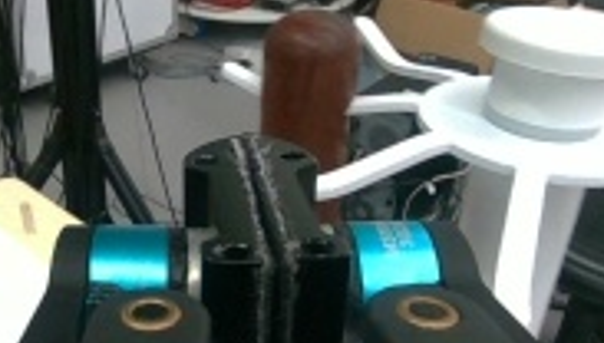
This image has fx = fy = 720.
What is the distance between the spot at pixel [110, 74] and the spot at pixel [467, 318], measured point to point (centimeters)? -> 275.8 cm.
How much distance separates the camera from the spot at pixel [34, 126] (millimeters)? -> 2266 mm.
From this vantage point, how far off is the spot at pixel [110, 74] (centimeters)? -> 269.6 cm.
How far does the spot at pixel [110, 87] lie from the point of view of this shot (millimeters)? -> 2611 mm.
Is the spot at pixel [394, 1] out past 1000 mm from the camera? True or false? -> True.
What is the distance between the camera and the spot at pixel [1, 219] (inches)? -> 31.3 in.
